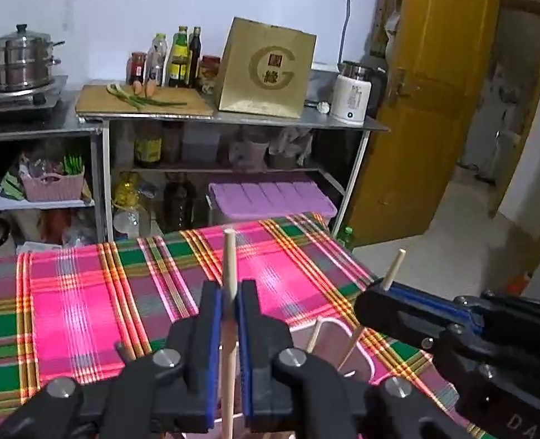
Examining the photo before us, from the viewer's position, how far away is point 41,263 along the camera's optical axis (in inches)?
16.05

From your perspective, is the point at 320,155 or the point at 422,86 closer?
the point at 422,86

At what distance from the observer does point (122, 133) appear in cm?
124.6

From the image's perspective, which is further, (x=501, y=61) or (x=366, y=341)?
(x=501, y=61)

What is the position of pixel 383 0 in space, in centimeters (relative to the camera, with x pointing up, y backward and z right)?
(112.5, -146.6, 63.6)

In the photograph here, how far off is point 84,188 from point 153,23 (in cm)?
73.5

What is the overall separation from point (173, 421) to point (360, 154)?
4.704 feet

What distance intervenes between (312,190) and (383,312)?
1.50 m

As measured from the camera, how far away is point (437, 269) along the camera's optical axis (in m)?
1.85

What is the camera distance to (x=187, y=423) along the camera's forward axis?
68 millimetres

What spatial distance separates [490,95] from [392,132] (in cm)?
263.0

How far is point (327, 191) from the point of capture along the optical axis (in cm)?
163.9

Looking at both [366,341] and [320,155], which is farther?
[320,155]

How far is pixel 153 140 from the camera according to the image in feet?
4.31

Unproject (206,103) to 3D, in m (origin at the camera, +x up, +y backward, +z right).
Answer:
(0.394, -1.108, -0.210)

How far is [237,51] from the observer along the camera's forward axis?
986 millimetres

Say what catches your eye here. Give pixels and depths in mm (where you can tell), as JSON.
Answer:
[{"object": "yellow wooden door", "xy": [427, 70], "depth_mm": 1383}, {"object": "pale wooden chopstick", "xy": [229, 354]}]

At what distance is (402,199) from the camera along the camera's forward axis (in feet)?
5.94
